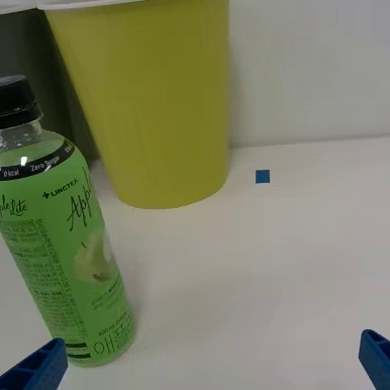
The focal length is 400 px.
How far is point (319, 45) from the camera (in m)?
0.539
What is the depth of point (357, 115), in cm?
59.2
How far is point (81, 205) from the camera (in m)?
0.240
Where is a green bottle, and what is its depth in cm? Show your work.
Position in the image: (60, 245)
Edge pixels: (4, 240), (96, 198)
Apparent size = sqrt((96 - 4)^2 + (240 - 198)^2) = 101 px
True size: about 6.0 cm
Distance from the camera = focal length * true size / apparent size = 400 * 6.0 / 101 = 23.8 cm
